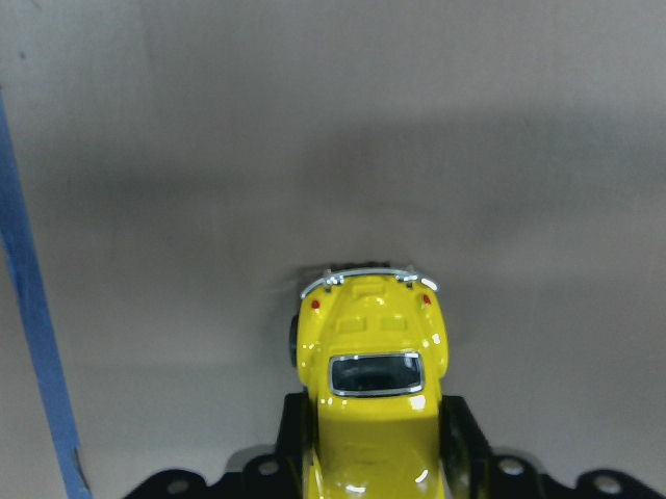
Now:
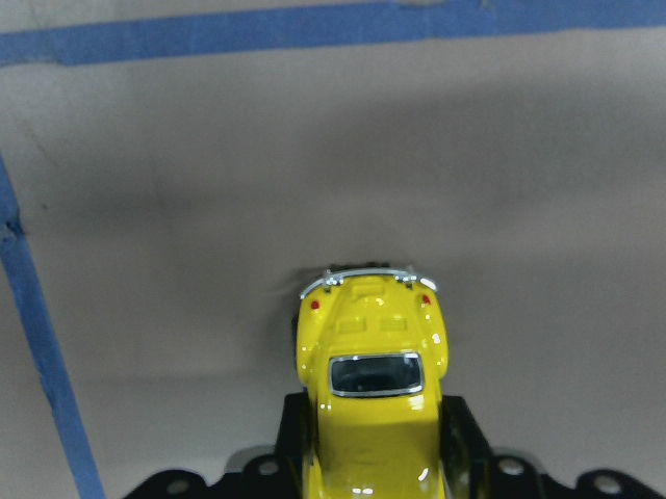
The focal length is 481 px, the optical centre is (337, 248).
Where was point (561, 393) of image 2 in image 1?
[557, 323]
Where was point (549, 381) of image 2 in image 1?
[546, 308]
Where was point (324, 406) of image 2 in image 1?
moved
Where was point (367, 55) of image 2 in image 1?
out of view
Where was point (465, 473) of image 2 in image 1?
on the gripper
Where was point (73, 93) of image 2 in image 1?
out of view
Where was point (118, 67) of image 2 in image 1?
out of view
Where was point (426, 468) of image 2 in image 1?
moved
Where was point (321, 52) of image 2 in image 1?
out of view
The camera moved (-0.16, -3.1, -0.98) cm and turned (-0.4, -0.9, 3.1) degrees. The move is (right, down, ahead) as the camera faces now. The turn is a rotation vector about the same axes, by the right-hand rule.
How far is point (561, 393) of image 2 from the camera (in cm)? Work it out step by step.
Match in image 1: (557, 323)
Lens distortion: small
Without the rotation = (557, 323) rotated by (0.4, 0.9, -3.1) degrees = (570, 308)
Shift in y = 308 − 393 = -85 px
Pixels from centre = 308 − 248 = 60 px
Depth = (focal length × move down − pixels from centre × move ahead) ÷ shift = (481 × (-3.1) − 60 × (-0.98)) ÷ (-85) = (-1491.1 − (-58.8)) ÷ (-85) = -1432.3 ÷ (-85) = 16.9 cm
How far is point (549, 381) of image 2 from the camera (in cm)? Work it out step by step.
Match in image 1: (546, 308)
Lens distortion: small
Without the rotation = (546, 308) rotated by (0.4, 0.9, -3.1) degrees = (558, 293)
Shift in y = 293 − 381 = -88 px
Pixels from centre = 293 − 248 = 45 px
Depth = (focal length × move down − pixels from centre × move ahead) ÷ shift = (481 × (-3.1) − 45 × (-0.98)) ÷ (-88) = (-1491.1 − (-44.1)) ÷ (-88) = -1447 ÷ (-88) = 16.4 cm
